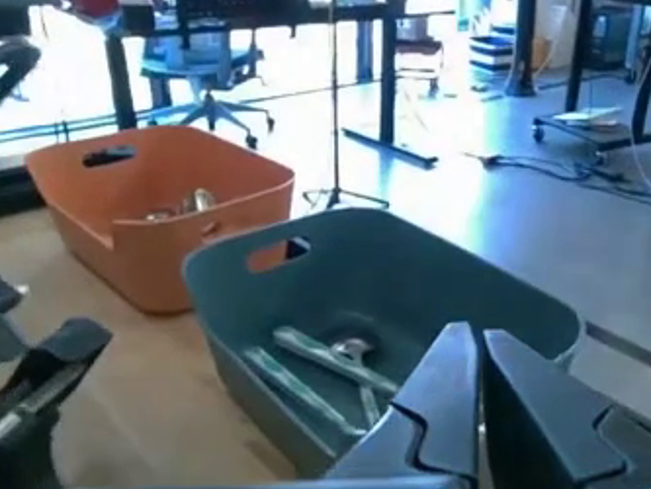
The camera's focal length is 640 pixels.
The spot at pixel column 575, row 180 lies at roughly 3.0 metres from the camera.
The distance from the camera to the spot at pixel column 642, row 403 is 1.6 metres.
Seen from the camera, the spot at pixel column 507, row 69 lies at a depth of 4.7 metres.
Seen from the camera, the spot at pixel column 650, row 128 lies at a depth of 3.3 metres.
The depth of the spot at pixel column 378, row 110 is 3.8 metres.
Between the spot at pixel column 94, row 163 and the spot at pixel column 630, row 282, the greater distance from the camera belongs to the spot at pixel column 630, row 282.
